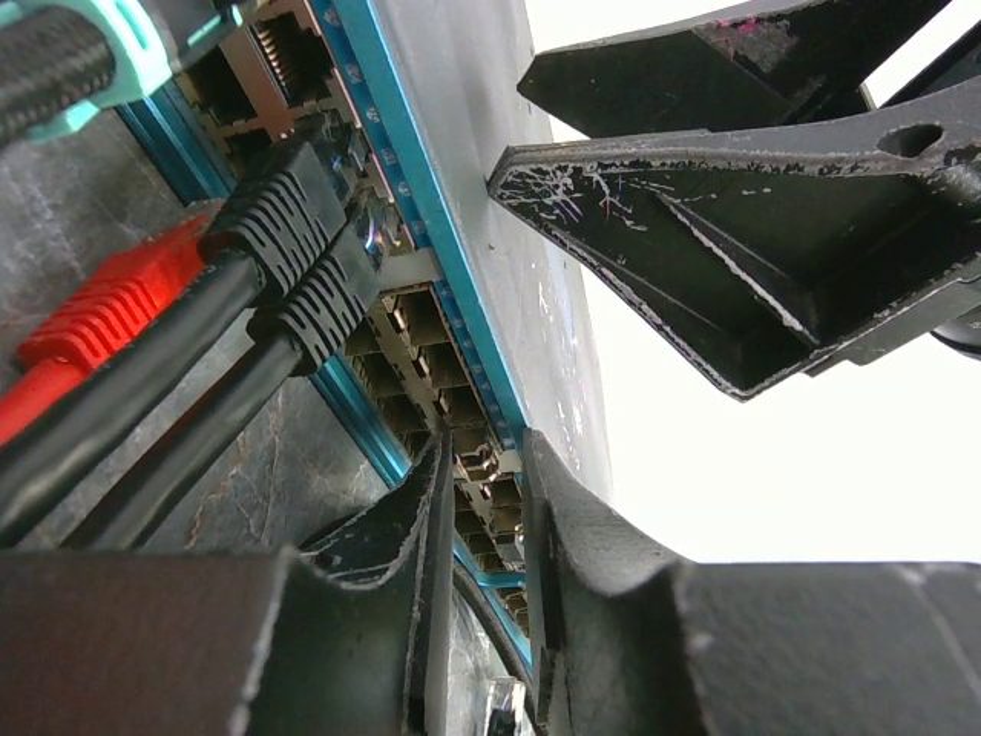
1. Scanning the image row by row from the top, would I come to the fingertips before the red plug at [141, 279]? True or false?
False.
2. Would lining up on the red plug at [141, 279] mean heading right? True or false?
False.
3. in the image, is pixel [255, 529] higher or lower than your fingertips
Lower.
